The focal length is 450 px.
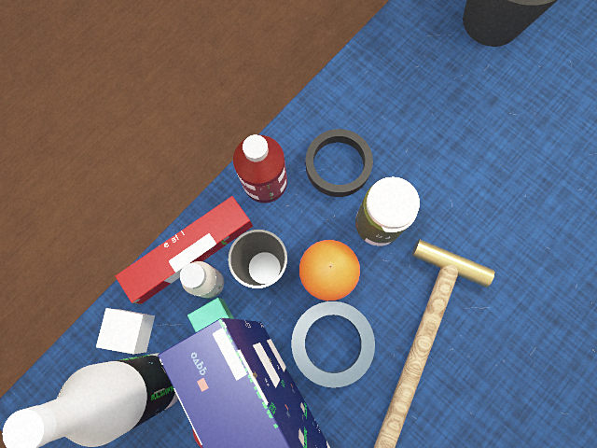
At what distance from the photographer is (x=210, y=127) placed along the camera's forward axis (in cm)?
141.6

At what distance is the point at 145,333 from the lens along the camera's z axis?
0.616m

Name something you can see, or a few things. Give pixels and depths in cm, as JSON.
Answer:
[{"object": "hammer", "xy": [427, 331], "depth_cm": 60.6}, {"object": "cup", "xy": [257, 259], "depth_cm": 65.3}, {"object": "bottle", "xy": [95, 405], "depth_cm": 40.0}]

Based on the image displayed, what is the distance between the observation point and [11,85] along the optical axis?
146.0cm

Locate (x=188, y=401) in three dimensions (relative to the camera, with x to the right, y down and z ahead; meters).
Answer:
(-0.078, 0.127, 0.324)

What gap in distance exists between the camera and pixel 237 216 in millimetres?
633

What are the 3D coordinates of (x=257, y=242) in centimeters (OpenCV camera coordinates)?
(-5.4, 2.4, 60.7)

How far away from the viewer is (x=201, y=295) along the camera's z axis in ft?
1.923

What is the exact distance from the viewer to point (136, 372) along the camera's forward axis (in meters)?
0.476

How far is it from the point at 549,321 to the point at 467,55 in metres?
0.423

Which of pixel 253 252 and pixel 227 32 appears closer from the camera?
pixel 253 252

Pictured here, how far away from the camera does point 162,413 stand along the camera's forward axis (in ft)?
2.009

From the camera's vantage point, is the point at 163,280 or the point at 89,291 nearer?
the point at 163,280

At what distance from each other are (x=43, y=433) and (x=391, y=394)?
1.408ft

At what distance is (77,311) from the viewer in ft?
4.254

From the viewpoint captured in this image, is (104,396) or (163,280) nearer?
(104,396)

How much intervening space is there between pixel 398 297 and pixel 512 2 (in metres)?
0.428

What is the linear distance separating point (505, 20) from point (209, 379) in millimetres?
630
